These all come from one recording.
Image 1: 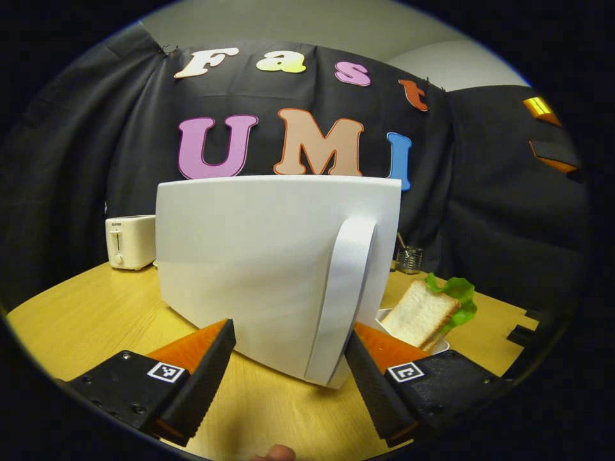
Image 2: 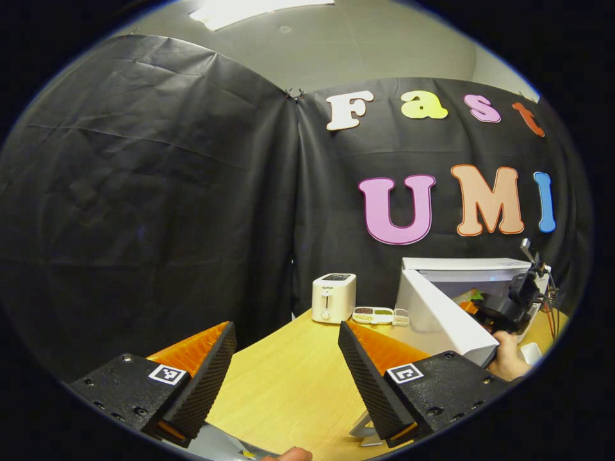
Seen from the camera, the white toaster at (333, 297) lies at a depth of 603mm.
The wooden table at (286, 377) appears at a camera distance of 305mm.
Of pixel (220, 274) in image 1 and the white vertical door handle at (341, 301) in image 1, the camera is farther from pixel (220, 274) in image 1.
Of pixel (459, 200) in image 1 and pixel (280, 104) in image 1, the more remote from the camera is pixel (459, 200) in image 1.
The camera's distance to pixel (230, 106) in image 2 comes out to 613mm.
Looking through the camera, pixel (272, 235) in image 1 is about 148mm away.
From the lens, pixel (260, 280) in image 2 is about 723mm away.
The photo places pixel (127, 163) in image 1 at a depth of 536mm.
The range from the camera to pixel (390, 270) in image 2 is 759mm.
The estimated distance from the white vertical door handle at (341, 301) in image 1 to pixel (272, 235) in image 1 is 72mm.
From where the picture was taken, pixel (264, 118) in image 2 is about 783mm away.
